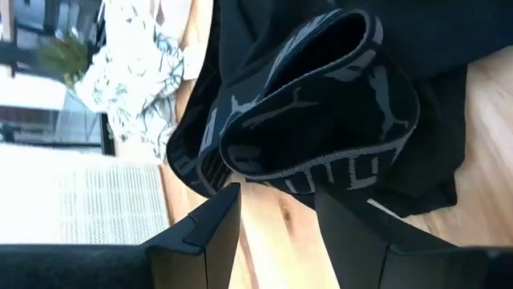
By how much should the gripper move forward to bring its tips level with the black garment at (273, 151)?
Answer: 0.03 meters
